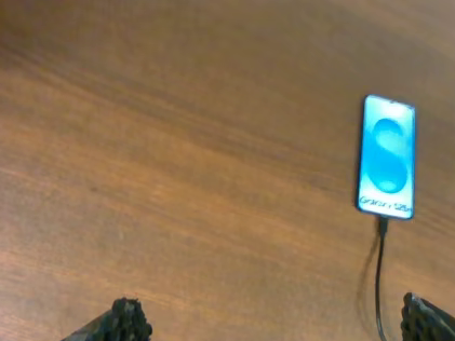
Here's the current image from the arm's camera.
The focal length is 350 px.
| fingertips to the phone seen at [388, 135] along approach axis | 0.366 m |
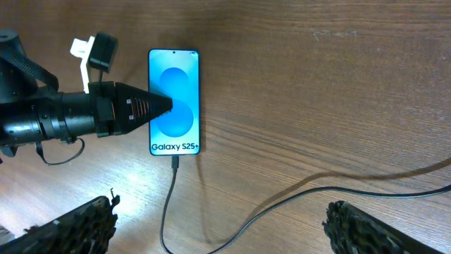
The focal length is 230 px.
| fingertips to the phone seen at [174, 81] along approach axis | 0.268 m |
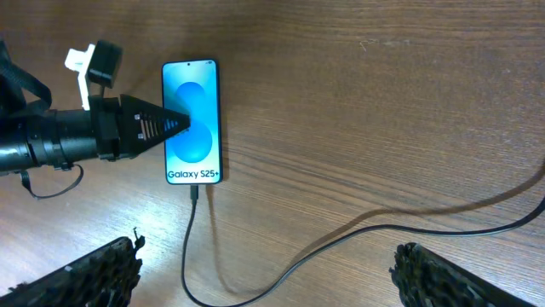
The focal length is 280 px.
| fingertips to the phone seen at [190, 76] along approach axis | 0.296 m |
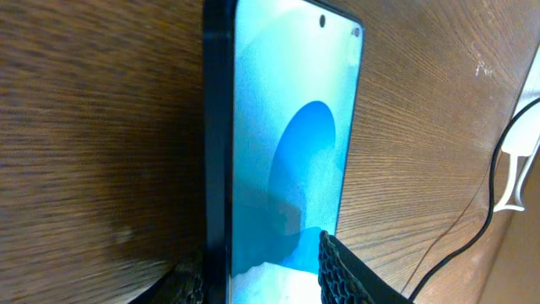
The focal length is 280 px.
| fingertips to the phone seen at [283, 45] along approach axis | 0.010 m |
